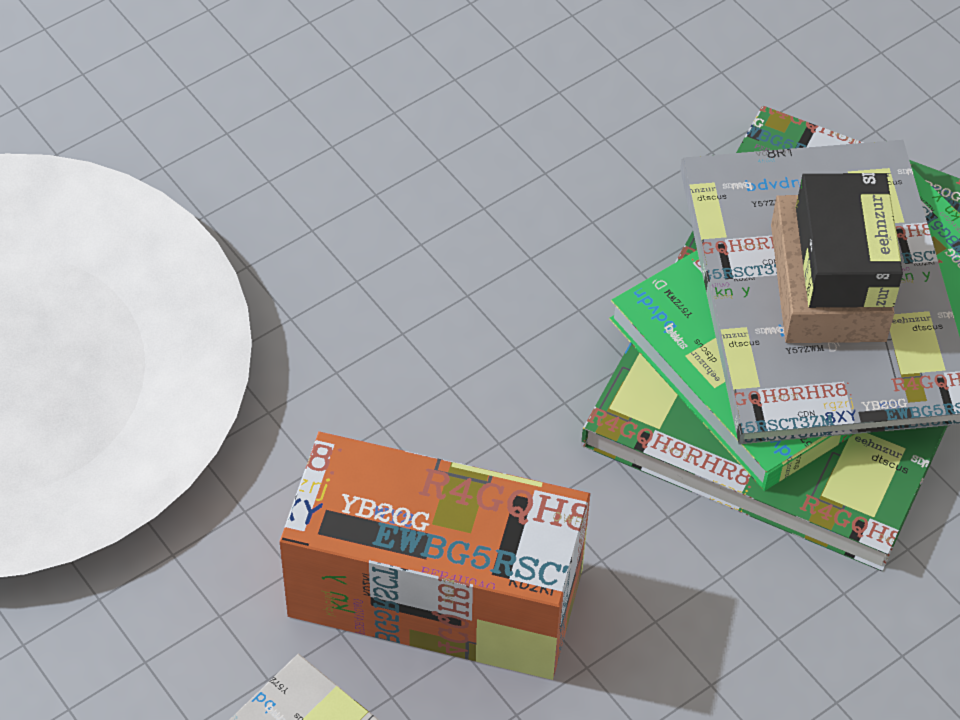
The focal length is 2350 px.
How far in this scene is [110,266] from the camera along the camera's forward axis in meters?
1.23

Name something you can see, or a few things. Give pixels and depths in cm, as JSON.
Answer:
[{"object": "box", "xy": [848, 240], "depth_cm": 113.2}]

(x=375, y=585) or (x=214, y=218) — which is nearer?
(x=375, y=585)

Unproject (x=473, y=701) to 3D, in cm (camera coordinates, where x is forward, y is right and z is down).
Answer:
(109.8, -0.3, 16.0)

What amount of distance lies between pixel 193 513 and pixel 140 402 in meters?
0.07

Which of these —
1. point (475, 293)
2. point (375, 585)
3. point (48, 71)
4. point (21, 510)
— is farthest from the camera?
point (48, 71)

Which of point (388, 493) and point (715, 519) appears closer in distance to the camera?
point (388, 493)

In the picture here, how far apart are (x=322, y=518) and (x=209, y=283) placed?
0.19 metres

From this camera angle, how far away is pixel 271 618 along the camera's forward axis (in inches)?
44.15

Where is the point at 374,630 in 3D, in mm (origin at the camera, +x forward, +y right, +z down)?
(1110, -50, 128)

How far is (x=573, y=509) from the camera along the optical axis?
1.07 m

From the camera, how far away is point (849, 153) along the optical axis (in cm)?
123.4

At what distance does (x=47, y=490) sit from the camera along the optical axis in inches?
45.44

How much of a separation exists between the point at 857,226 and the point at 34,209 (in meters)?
0.43

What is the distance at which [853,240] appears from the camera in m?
1.13

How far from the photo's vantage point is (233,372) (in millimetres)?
1179

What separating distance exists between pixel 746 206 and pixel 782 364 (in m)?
0.10

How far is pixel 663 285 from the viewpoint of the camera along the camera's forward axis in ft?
3.92
